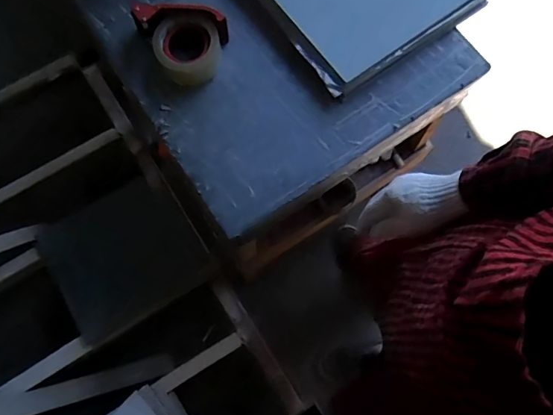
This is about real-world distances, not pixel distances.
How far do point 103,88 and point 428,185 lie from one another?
3.157ft

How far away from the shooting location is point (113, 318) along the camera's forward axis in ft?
3.438

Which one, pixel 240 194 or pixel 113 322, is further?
pixel 113 322

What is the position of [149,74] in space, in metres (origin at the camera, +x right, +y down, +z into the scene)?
(-0.205, -0.215, 0.691)

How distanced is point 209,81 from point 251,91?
0.228 feet

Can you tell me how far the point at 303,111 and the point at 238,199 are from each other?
6.87 inches

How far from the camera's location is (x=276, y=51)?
2.279ft

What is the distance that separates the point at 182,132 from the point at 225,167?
89mm

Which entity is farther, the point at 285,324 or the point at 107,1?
the point at 285,324

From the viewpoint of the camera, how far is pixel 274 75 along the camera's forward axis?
0.690m

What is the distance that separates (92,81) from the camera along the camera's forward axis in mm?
1163

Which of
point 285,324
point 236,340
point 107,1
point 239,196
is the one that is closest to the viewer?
point 239,196

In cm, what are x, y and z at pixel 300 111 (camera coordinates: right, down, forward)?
(3.8, -15.1, 67.4)

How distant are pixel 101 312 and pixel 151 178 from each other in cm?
36.2

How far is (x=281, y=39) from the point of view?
0.687m

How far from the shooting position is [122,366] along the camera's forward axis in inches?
43.90

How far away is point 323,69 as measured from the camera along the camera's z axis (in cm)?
65.4

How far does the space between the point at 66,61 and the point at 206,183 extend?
0.844 metres

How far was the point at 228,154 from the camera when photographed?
2.163 feet

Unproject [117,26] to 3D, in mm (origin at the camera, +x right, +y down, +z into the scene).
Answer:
(-265, -301, 715)

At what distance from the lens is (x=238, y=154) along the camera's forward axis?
0.659m

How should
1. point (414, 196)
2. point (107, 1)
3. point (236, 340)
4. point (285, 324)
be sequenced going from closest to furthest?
point (414, 196), point (107, 1), point (236, 340), point (285, 324)
